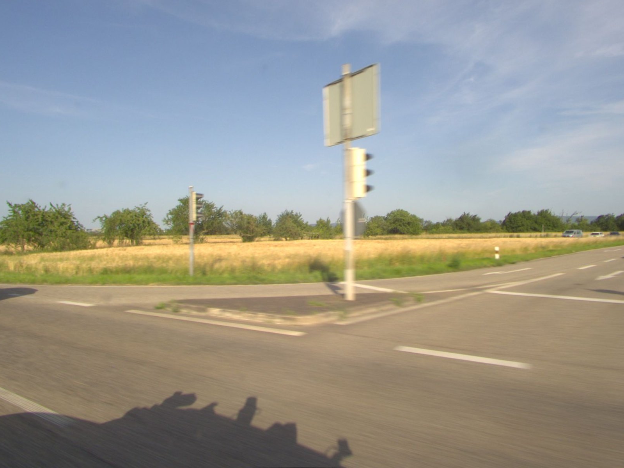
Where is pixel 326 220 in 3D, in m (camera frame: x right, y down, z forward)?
(2.74, -2.55, 73.40)

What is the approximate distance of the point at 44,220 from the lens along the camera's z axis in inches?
1456

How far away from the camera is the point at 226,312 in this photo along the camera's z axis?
7865 mm

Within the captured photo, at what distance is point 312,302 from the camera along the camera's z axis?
8615 mm

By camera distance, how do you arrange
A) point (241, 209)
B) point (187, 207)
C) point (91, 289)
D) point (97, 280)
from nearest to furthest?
1. point (91, 289)
2. point (97, 280)
3. point (187, 207)
4. point (241, 209)

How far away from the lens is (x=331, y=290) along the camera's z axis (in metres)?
12.4

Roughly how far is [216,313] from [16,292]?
8340 mm

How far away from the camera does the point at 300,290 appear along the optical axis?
12.5m

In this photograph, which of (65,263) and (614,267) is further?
(614,267)

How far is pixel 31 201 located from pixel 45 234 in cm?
394

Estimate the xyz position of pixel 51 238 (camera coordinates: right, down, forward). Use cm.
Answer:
(-2482, 40, 3563)

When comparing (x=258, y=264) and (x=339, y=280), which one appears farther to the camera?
(x=258, y=264)

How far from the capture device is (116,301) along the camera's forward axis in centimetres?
1000

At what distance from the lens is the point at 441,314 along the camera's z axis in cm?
804

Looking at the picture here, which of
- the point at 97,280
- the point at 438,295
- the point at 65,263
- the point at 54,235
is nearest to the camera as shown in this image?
the point at 438,295

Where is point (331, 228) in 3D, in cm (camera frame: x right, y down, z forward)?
(362, -97, 7311)

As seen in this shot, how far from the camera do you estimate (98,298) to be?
34.4 ft

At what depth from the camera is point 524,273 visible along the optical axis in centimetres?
1774

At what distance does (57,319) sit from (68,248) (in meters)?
33.3

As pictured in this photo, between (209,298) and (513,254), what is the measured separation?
27.8 m

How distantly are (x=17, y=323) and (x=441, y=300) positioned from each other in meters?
9.56

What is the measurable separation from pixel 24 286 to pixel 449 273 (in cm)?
1785

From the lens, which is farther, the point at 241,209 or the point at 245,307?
the point at 241,209
